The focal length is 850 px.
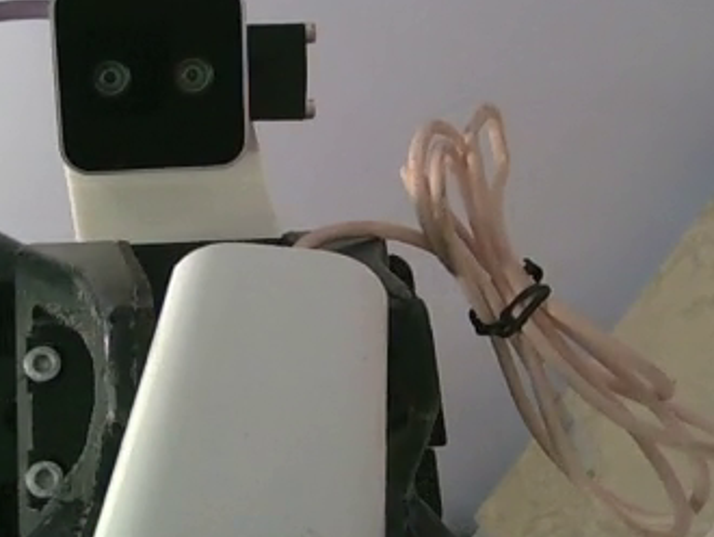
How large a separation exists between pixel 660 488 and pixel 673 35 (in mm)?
371

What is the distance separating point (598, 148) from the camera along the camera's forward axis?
738 millimetres

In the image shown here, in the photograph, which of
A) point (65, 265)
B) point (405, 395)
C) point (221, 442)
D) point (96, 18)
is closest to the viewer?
point (221, 442)

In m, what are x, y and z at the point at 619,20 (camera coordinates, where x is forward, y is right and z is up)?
(0.720, 0.211, 0.202)

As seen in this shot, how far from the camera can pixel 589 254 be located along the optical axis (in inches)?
29.75

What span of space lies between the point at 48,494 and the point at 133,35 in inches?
3.85

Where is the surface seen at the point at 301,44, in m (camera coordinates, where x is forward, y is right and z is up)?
(0.193, -0.013, 0.051)

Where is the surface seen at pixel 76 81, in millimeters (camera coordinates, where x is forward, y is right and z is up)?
(179, -61, 41)

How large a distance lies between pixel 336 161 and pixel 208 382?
63.1 cm

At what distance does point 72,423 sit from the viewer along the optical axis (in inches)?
6.14

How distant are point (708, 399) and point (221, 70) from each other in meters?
0.489

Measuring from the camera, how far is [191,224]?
0.621ft

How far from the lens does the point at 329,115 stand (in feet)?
2.292

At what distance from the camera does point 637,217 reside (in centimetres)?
75.5

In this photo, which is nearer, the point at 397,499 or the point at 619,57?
the point at 397,499

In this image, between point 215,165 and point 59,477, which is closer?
point 59,477

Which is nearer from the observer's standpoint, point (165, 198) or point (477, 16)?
point (165, 198)

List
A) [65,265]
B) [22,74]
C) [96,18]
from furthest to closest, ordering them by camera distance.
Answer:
[22,74] > [96,18] > [65,265]

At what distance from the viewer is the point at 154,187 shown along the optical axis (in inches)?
7.42

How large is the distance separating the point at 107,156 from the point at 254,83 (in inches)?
1.47

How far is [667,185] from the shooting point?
0.753 m

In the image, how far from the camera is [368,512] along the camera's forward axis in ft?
0.251
